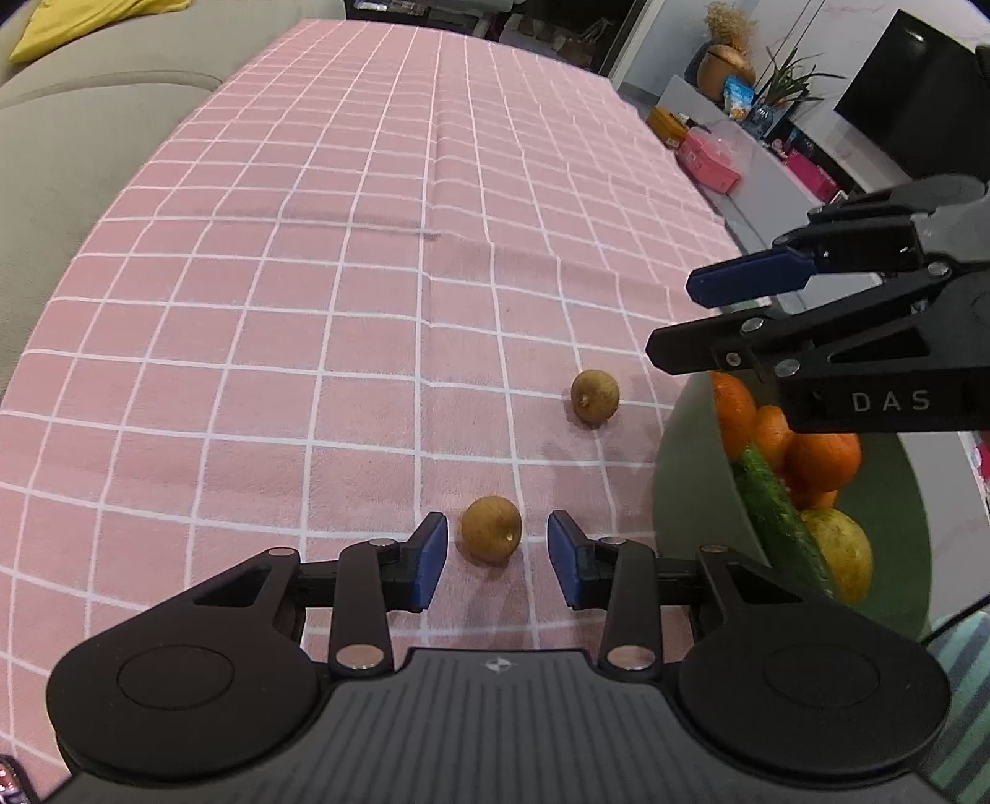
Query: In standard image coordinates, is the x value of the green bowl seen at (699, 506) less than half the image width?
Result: no
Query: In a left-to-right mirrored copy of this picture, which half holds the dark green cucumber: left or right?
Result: left
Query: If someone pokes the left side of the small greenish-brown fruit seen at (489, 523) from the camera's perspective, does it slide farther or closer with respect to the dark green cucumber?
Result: closer
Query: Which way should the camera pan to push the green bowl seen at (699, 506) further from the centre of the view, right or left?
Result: left
